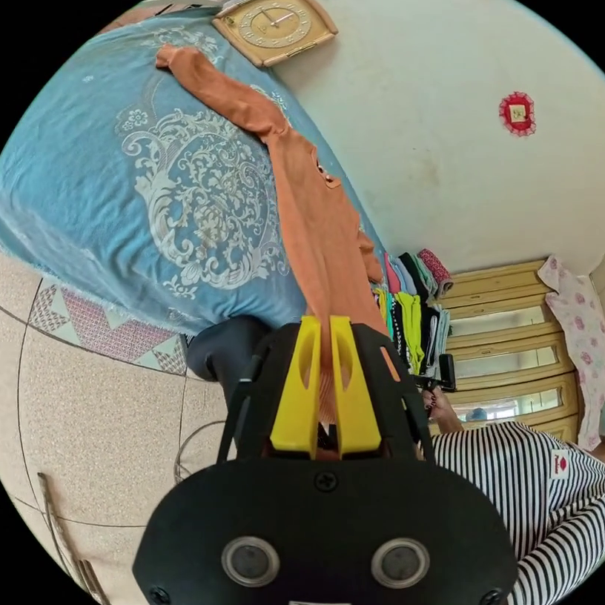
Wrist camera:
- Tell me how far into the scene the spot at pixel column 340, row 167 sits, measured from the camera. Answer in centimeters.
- 132.1 cm
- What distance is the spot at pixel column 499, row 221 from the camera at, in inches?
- 54.8 in
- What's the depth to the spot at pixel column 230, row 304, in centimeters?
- 46.4 cm
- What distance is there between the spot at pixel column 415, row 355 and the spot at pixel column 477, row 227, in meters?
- 1.648 m
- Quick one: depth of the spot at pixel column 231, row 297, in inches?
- 17.9 in
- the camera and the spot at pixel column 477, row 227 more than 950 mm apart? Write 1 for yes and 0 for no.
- 1
